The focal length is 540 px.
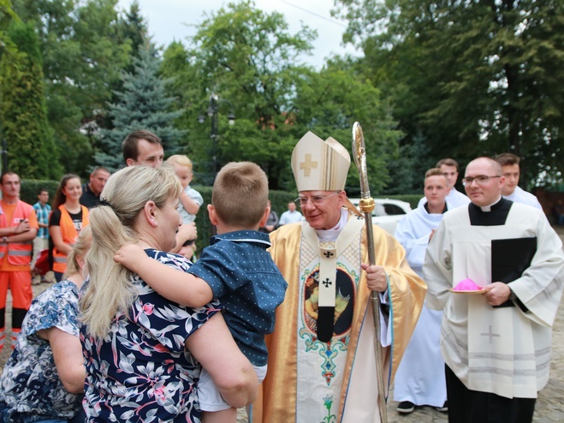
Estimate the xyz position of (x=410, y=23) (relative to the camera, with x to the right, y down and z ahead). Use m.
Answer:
(6.42, -9.39, 27.04)

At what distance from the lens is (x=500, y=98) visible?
24.5m

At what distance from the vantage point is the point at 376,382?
2.83 meters

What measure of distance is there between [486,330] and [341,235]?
112 cm

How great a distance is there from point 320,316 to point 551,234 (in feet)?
5.22

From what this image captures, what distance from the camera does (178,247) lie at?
339 cm

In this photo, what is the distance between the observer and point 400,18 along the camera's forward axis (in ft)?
88.9

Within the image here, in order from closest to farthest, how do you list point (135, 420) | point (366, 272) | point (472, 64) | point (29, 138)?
point (135, 420)
point (366, 272)
point (29, 138)
point (472, 64)

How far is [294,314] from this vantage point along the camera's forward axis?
2951 mm

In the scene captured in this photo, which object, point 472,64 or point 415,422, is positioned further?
point 472,64

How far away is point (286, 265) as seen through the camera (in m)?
3.04

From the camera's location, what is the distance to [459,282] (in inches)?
134

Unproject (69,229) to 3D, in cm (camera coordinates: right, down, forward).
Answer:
(-222, 19, 559)

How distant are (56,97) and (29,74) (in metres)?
7.03

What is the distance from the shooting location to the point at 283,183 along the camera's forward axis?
24926mm

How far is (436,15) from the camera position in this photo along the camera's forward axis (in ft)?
84.2

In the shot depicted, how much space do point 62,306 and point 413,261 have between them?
315cm

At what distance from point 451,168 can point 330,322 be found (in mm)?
2914

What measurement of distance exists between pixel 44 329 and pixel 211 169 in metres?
21.3

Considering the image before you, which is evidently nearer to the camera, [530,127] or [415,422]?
[415,422]

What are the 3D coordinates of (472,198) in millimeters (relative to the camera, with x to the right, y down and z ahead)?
(1197, -83, 3399)

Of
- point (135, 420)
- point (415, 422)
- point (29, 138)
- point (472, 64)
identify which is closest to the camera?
point (135, 420)

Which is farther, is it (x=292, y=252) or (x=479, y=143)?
(x=479, y=143)
